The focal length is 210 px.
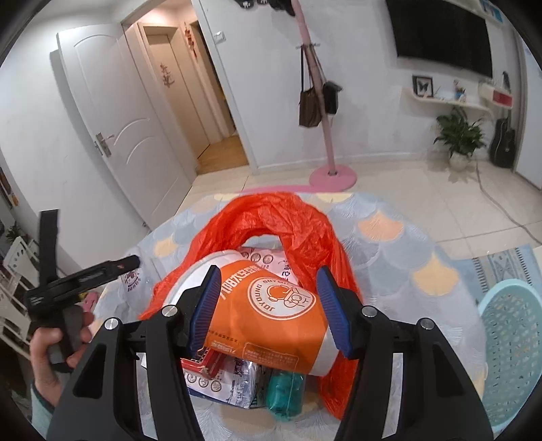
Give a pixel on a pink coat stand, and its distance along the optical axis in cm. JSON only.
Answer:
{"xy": [332, 173], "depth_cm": 150.7}

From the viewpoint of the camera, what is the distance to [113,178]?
115.7cm

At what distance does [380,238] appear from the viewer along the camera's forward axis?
216mm

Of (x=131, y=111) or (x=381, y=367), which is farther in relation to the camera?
(x=131, y=111)

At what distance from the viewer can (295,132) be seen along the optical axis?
1.525 metres

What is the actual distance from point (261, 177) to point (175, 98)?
5.617ft

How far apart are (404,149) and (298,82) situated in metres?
1.019

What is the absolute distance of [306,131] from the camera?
1.496 m

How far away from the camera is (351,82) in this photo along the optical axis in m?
1.164

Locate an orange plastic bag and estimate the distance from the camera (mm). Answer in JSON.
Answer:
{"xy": [298, 224], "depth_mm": 169}

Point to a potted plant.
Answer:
(459,136)

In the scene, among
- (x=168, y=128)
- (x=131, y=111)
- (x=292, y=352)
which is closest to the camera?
(x=292, y=352)

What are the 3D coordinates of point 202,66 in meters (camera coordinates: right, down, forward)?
(-0.968, -2.154, 2.220)

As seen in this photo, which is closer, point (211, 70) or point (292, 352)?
point (292, 352)

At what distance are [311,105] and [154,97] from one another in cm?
150.9

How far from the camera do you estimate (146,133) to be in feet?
4.782

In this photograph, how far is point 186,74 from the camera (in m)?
2.244

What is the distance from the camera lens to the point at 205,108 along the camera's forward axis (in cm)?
261.9

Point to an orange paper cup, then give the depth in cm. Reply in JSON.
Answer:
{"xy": [271, 315], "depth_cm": 11.5}

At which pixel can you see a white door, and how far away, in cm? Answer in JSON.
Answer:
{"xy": [112, 129], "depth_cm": 106.6}

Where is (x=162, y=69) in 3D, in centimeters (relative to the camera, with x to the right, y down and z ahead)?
(-136.1, -189.2, 183.2)

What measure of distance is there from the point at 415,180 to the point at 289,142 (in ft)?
3.414

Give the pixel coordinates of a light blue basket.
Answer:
[512, 339]
